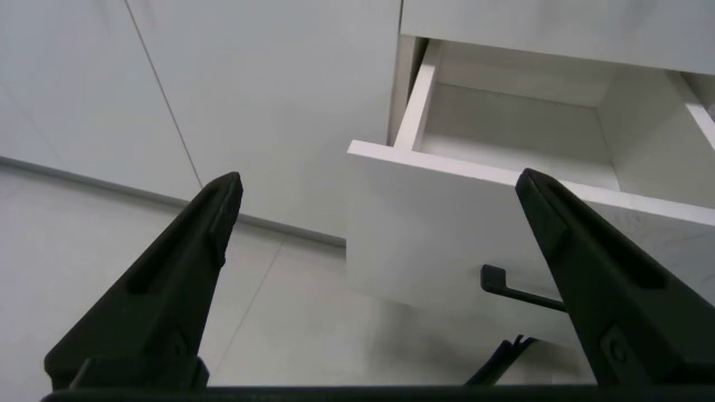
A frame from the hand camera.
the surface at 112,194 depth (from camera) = 38.8 in
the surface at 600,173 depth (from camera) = 20.3 in
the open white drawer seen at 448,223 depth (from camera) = 11.2 in
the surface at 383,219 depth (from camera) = 11.9 in
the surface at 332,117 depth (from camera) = 21.6 in
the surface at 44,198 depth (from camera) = 38.7 in
